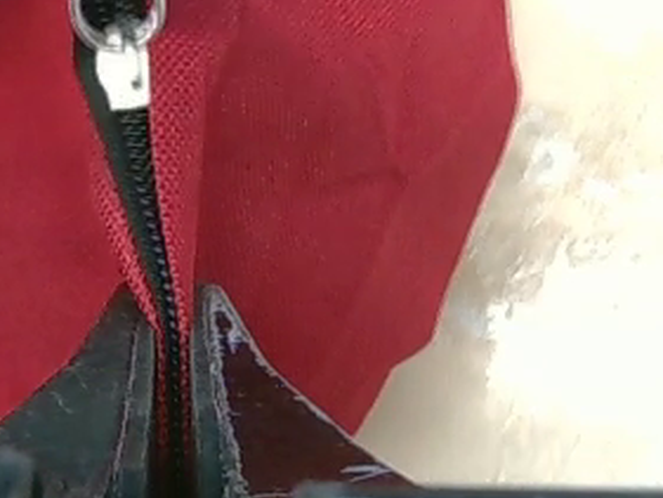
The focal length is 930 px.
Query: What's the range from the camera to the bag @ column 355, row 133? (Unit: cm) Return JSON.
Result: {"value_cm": 16.6}
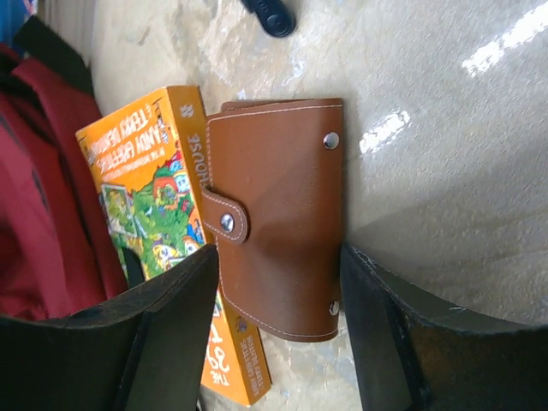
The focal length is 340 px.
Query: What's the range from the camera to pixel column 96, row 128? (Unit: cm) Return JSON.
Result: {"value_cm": 21.8}
